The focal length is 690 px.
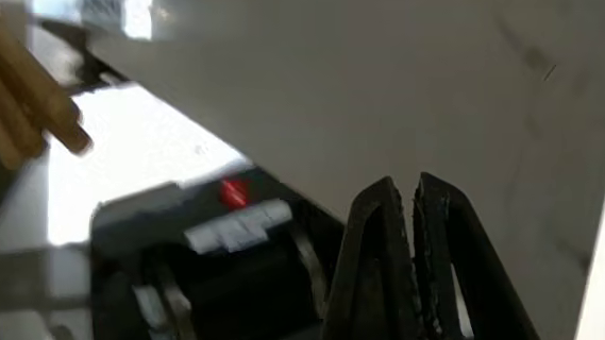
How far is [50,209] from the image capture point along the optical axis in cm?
66.8

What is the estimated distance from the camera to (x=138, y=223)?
0.71 m

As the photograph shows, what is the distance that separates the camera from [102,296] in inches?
28.10

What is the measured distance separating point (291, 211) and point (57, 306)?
258mm

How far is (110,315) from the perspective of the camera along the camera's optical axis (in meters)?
0.72

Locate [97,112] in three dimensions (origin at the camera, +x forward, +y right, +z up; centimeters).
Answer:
(65.3, -18.7, 5.1)

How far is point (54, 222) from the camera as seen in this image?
0.67 metres

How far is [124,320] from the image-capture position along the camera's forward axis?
730 millimetres

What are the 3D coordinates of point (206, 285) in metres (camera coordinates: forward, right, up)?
(0.749, -0.104, -0.125)

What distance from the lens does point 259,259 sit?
0.77m

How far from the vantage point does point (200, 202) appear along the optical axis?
730mm

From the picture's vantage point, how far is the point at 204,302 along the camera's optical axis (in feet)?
2.44

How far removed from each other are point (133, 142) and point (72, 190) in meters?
0.07

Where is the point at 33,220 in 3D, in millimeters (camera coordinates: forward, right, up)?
(666, -253, -49)
